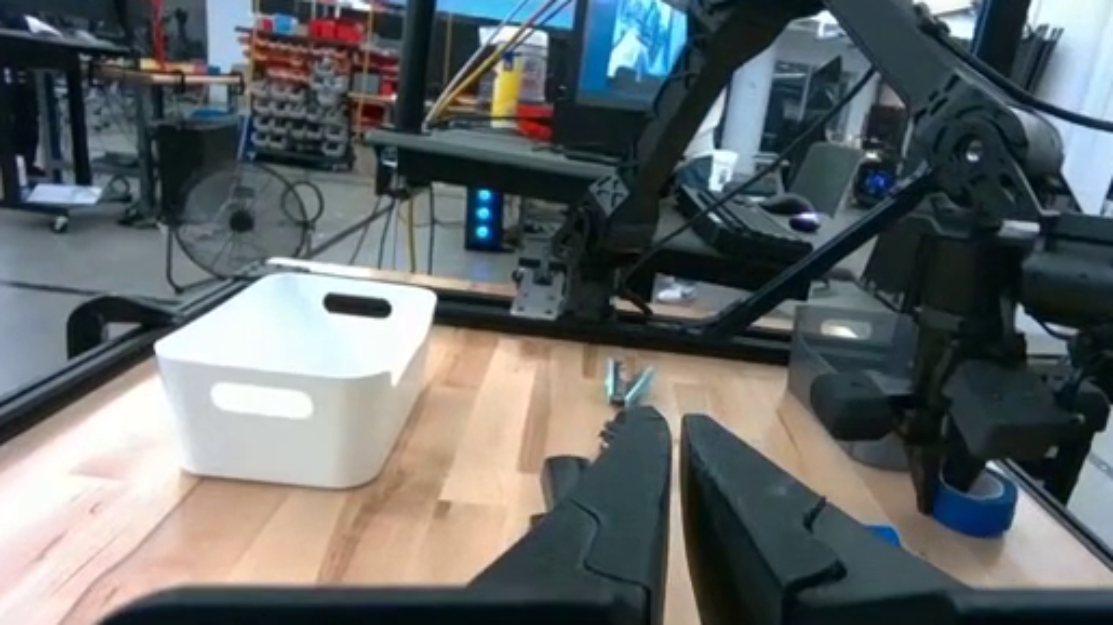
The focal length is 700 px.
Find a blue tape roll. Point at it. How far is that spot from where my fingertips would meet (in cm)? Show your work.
Where the fingertips would meet: pixel (676, 442), depth ~ 11.0 cm
Blue tape roll: pixel (973, 511), depth ~ 50.0 cm
Ahead = object depth - fingertip depth = 50.0 - 11.0 = 39.0 cm
Right of the fingertips ~ 25.1 cm
Down from the fingertips ~ 11.8 cm
Total distance = sqrt(ahead**2 + right**2 + down**2) = sqrt(39.0**2 + 25.1**2 + 11.8**2) = 47.9 cm
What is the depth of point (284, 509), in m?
0.413
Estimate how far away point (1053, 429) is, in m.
0.411
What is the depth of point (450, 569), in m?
0.389
